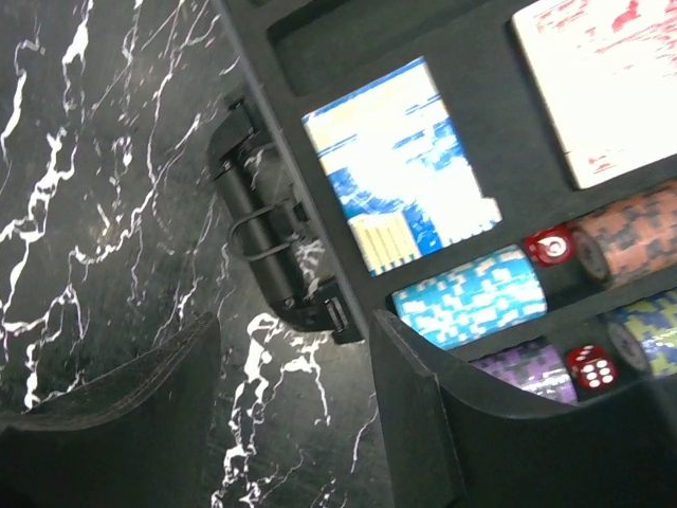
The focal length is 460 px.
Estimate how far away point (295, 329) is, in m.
0.316
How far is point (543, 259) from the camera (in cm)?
24.2
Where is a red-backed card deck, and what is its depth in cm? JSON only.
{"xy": [622, 55], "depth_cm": 20.5}
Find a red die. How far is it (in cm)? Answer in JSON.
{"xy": [548, 243], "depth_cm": 23.7}
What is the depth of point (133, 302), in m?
0.334
